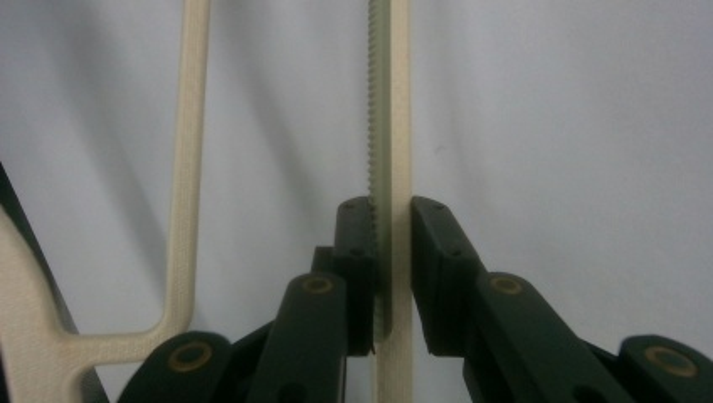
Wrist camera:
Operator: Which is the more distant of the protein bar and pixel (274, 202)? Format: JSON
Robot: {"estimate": null}
